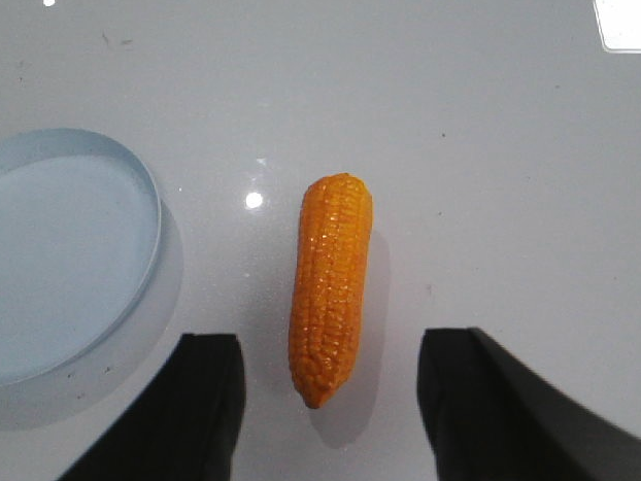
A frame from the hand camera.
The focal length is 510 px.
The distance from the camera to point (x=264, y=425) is 28.9 centimeters.
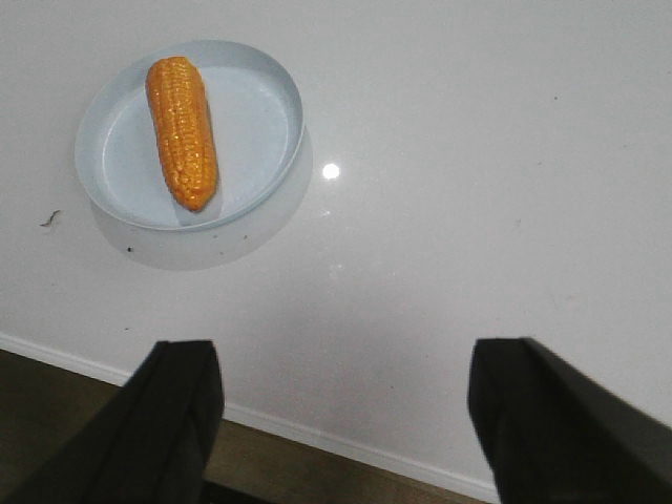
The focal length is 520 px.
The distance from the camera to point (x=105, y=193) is 41.0 centimeters.
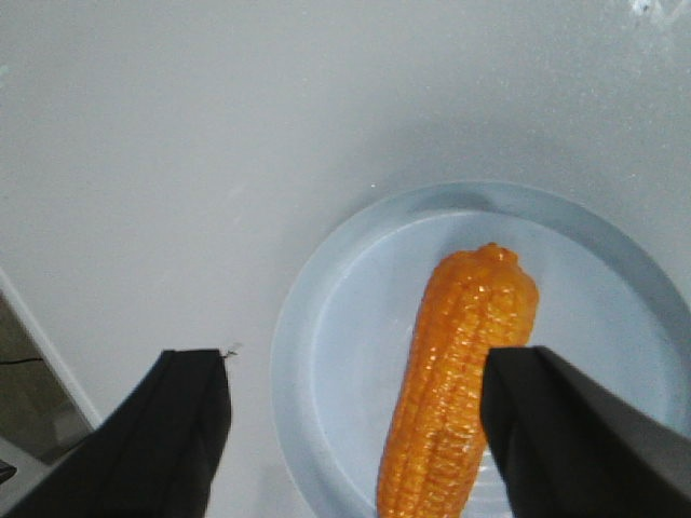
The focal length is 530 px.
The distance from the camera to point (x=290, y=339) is 26.1 centimeters.
